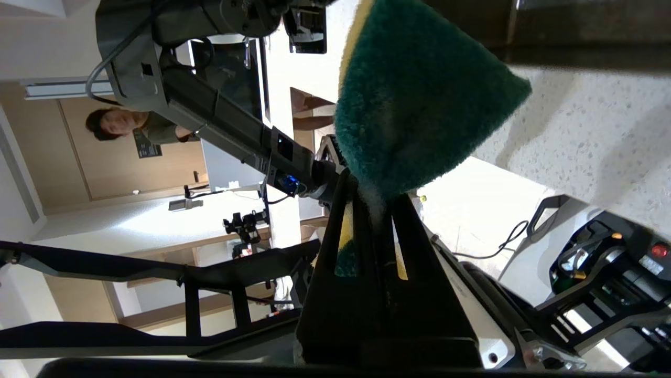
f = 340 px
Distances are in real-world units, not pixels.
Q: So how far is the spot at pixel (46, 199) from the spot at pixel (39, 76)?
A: Roughly 219.1cm.
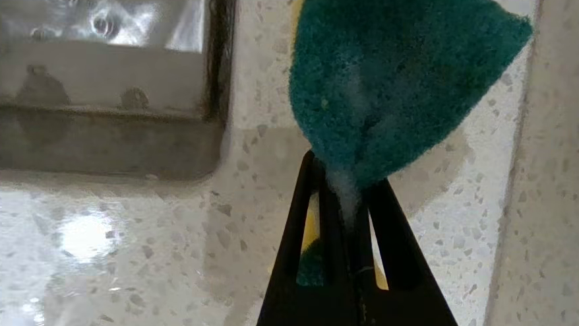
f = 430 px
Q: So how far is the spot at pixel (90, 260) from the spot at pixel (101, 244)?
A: Roughly 0.6cm.
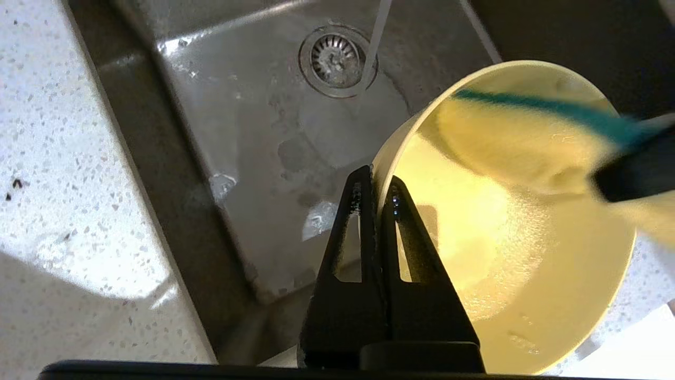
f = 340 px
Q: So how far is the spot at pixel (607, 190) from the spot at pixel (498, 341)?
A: Roughly 8.7cm.
